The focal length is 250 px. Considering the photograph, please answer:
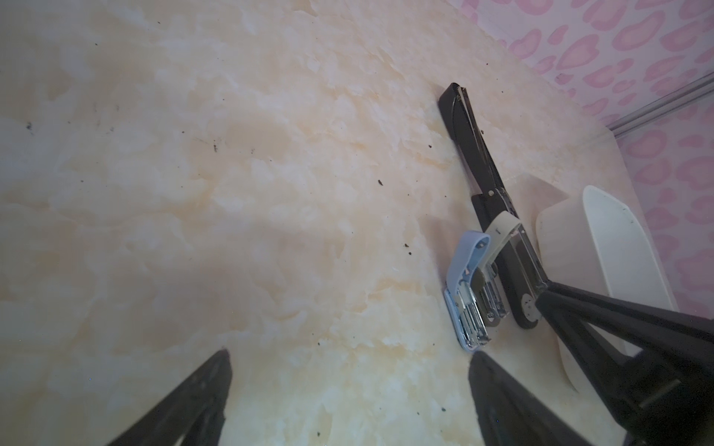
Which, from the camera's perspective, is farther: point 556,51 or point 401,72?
point 556,51

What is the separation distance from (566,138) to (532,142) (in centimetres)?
14.9

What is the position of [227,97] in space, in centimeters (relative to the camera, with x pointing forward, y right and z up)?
(20.4, -9.8, 9.5)

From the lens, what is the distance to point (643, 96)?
2.029ft

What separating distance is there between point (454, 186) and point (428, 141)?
6.1 centimetres

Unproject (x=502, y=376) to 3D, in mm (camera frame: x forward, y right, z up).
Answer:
(76, 47, -44)

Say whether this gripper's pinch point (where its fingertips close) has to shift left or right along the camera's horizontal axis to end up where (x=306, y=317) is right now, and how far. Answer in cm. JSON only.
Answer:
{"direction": "left", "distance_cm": 2.9}

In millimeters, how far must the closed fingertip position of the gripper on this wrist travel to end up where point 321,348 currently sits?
93

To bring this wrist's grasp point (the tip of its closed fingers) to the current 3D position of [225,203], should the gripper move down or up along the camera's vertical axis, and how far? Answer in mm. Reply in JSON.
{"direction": "up", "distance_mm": 63}

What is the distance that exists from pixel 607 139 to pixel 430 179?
2.276 feet

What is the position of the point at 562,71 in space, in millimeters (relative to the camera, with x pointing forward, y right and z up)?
(581, 503, 330)

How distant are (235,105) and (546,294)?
0.28 m

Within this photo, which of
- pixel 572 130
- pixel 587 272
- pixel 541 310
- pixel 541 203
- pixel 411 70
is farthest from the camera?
pixel 572 130

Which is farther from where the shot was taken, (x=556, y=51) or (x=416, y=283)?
(x=556, y=51)

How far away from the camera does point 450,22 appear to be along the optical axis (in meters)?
0.43

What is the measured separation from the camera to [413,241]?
0.810 ft

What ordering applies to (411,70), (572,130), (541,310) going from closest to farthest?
(541,310) < (411,70) < (572,130)

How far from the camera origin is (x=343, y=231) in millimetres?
215

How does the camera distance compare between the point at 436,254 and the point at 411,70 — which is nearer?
the point at 436,254

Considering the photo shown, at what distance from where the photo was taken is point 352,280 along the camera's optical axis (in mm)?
205

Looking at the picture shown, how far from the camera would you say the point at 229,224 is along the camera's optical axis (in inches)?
6.95

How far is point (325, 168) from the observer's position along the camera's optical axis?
0.742 ft

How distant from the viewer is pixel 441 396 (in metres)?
0.21

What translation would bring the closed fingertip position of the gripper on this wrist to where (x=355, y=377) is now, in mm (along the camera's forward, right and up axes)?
(90, 6, -56)

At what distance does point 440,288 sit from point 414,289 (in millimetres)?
34

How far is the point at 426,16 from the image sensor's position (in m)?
0.40

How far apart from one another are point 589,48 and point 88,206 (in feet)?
2.78
